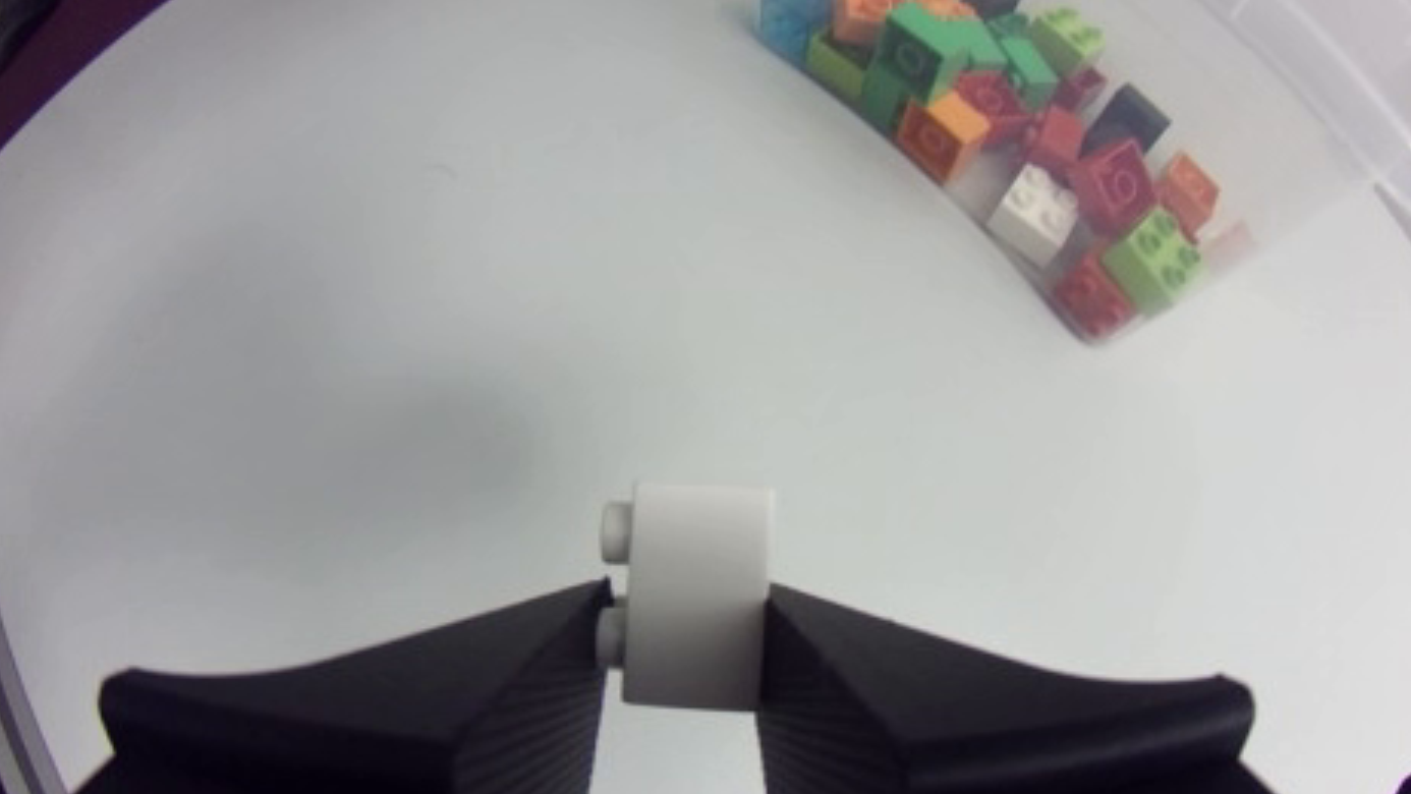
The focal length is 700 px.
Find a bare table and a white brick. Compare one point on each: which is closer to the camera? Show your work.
Bare table: at (349, 297), depth ~ 25.5 cm
White brick: at (691, 600), depth ~ 9.0 cm
Depths: 9.0 < 25.5
Answer: white brick
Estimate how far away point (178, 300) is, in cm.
25.4
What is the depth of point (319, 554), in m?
0.221
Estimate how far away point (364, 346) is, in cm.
24.8
